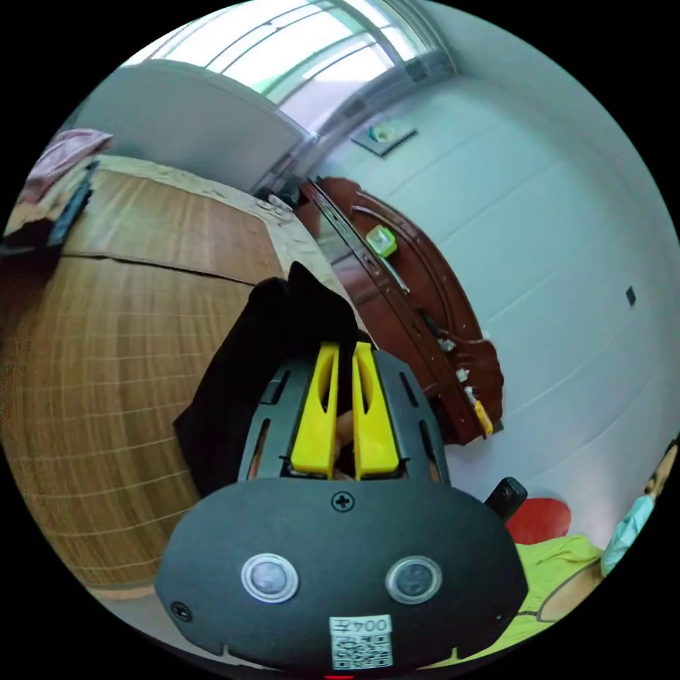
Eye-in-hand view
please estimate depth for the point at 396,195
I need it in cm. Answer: The depth is 155.0 centimetres.
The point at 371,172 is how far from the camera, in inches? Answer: The depth is 64.8 inches.
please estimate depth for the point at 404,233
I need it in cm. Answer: 149.0 centimetres.
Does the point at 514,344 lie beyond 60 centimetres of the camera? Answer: Yes
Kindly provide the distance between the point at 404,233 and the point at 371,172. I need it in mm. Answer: Approximately 947 millimetres.
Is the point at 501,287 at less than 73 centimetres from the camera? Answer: No
